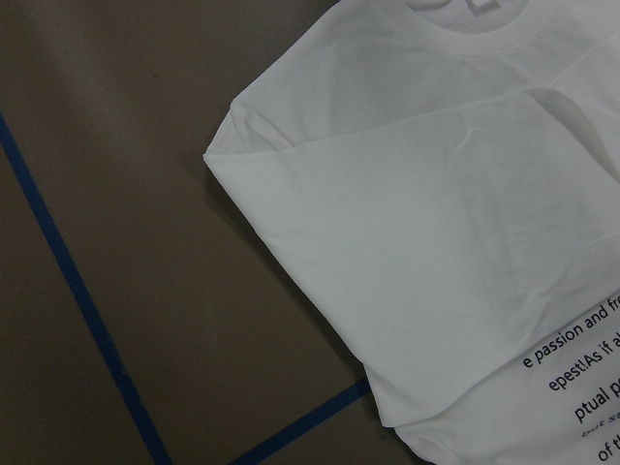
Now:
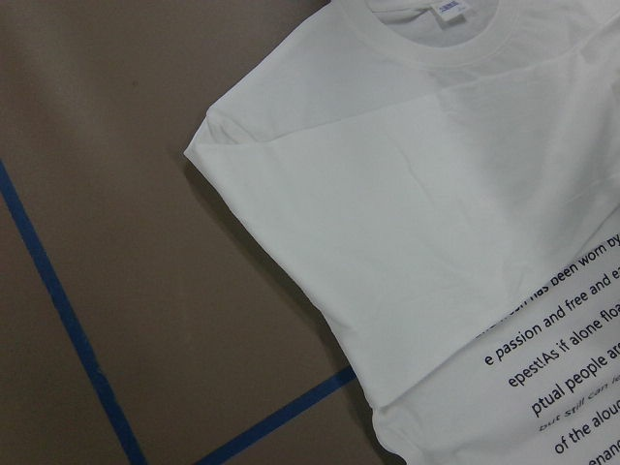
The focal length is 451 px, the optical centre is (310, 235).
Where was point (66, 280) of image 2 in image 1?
[89, 278]
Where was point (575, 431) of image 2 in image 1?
[619, 437]
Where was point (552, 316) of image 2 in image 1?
[595, 316]
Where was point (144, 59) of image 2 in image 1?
[166, 51]
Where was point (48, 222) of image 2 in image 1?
[71, 219]
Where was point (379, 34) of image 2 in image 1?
[408, 21]
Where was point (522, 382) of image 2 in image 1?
[564, 386]
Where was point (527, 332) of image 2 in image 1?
[568, 333]
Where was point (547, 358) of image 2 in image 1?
[590, 361]
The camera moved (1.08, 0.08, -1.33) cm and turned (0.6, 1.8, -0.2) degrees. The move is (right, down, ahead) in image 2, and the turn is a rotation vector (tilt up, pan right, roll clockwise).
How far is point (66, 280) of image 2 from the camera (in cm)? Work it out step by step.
Same point in image 1: (89, 278)
Lens distortion: small
Corrected for the turn = (89, 278) rotated by (-0.6, -1.8, 0.2) degrees = (71, 283)
Parallax in x = 71 - 66 = 5 px, too small to triangulate
Estimated depth ≈ 32.7 cm
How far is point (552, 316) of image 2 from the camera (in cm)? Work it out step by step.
Same point in image 1: (595, 316)
Lens distortion: small
Corrected for the turn = (595, 316) rotated by (-0.6, -1.8, 0.2) degrees = (576, 320)
Parallax in x = 576 - 552 = 24 px
Pixels from centre = 576 - 310 = 266 px
Depth = (focal length · move right - pixels from centre · move ahead) / parallax = (451 · 1.08 - 266 · (-1.33)) / 24 = (487.08 - (-353.78)) / 24 = 840.86 / 24 = 35.0 cm
